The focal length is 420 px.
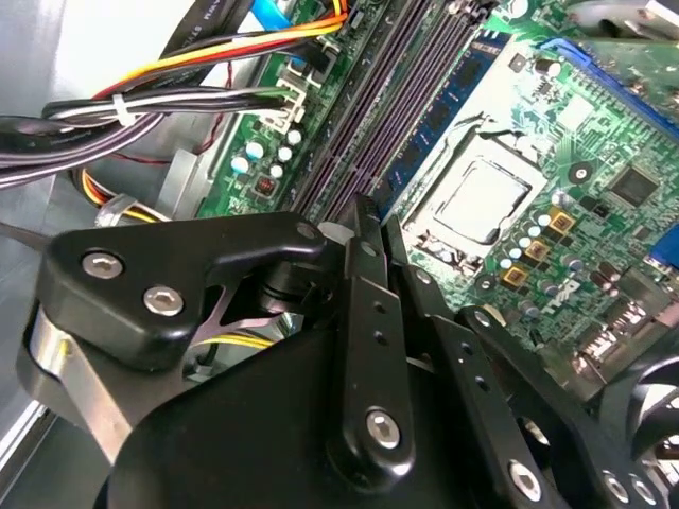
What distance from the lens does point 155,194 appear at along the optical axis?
21.8 centimetres

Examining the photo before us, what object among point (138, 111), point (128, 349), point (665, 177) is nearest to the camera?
point (128, 349)

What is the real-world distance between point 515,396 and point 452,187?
0.12m

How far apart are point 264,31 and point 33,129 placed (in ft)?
0.25

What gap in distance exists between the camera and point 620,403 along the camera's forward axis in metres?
0.20

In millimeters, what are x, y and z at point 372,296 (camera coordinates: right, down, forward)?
(8, 11, 100)

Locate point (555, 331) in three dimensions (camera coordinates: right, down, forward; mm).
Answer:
(133, 49, 256)

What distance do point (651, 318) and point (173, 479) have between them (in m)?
0.26

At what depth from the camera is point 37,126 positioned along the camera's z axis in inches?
4.99

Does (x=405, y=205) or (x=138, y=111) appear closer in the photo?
(x=138, y=111)

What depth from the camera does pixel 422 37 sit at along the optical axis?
0.562ft

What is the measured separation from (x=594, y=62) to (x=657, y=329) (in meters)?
0.13

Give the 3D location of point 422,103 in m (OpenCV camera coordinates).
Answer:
(0.037, -0.065, 0.184)

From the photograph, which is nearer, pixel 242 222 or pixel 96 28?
pixel 242 222

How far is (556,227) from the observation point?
211 millimetres

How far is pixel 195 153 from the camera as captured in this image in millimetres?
204

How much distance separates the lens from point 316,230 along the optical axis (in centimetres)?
12.1

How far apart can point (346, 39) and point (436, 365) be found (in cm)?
13.8

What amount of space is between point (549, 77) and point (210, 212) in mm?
168

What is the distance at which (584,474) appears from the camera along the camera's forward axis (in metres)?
0.08

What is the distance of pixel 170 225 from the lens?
93 millimetres

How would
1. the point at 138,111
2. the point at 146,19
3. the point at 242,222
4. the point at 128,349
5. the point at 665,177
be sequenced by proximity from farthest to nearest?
the point at 665,177 → the point at 146,19 → the point at 138,111 → the point at 242,222 → the point at 128,349

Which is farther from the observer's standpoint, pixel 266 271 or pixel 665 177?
pixel 665 177
